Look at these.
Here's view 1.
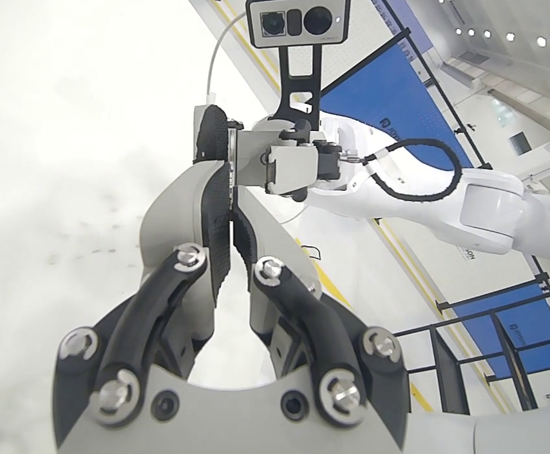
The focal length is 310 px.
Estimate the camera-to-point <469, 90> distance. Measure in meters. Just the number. 4.91
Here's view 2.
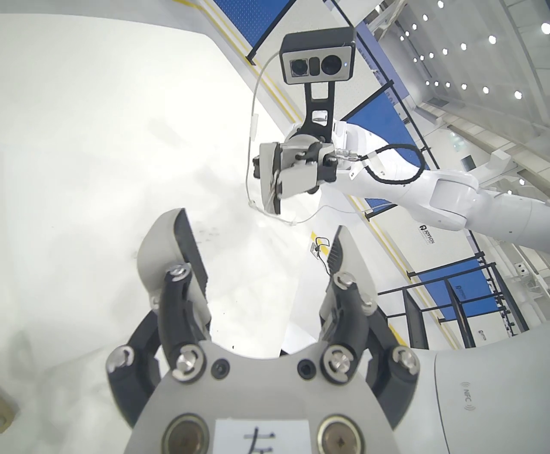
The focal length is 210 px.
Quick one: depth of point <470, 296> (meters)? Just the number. 3.39
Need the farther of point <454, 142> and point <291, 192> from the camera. point <454, 142>
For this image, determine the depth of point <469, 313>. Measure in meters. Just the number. 3.41
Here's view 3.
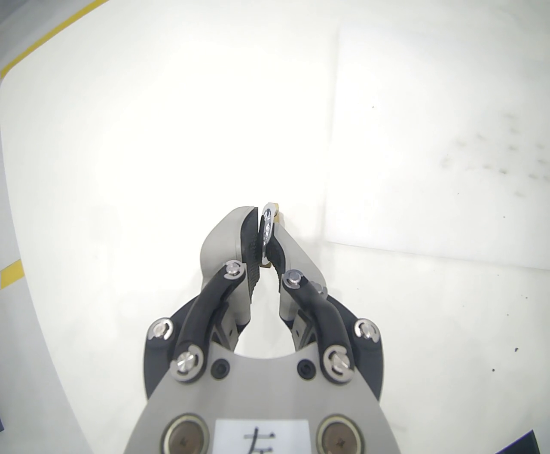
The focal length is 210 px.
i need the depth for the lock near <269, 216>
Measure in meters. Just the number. 0.12
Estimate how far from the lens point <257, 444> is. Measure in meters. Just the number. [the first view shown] 0.06
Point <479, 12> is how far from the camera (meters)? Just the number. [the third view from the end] 4.88
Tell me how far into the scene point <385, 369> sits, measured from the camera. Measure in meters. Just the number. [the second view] 0.07
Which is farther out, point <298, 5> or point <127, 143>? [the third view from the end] point <127, 143>
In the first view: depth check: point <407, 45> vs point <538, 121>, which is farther point <538, 121>
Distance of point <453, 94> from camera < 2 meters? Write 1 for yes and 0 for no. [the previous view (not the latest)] 0
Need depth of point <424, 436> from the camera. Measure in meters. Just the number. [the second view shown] 0.26
